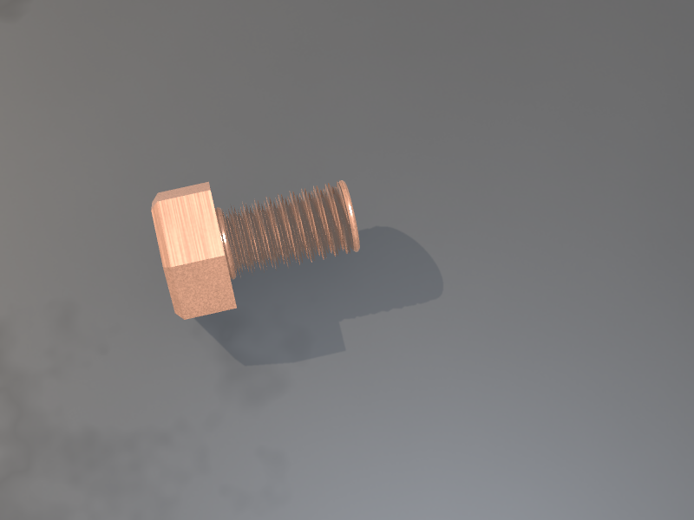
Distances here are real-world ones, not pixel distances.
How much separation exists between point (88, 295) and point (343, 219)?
0.239 ft

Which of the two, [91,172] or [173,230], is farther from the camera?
[91,172]

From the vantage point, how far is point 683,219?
0.420m

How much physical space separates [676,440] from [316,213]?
4.33 inches

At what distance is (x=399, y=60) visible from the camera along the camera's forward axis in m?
0.437

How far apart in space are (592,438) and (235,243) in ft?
0.345

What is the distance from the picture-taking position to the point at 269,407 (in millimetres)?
403

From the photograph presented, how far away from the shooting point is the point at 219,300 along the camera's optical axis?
393 mm

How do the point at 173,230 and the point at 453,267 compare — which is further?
the point at 453,267

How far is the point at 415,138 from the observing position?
42.9 centimetres

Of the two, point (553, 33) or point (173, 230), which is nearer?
point (173, 230)

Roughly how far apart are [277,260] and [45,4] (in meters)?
0.109

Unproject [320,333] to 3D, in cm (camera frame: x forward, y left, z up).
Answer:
(41.0, 0.7, -1.9)

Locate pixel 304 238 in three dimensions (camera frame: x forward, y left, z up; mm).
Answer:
(395, 11, 5)

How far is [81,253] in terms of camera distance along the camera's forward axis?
418mm

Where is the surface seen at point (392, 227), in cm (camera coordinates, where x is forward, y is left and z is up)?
(42.0, -1.2, 0.9)

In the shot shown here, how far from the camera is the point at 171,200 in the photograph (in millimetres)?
389

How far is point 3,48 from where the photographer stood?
439mm

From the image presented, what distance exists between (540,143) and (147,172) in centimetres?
10.9

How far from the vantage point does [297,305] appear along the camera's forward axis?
1.353 ft

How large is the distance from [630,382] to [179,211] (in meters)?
0.126
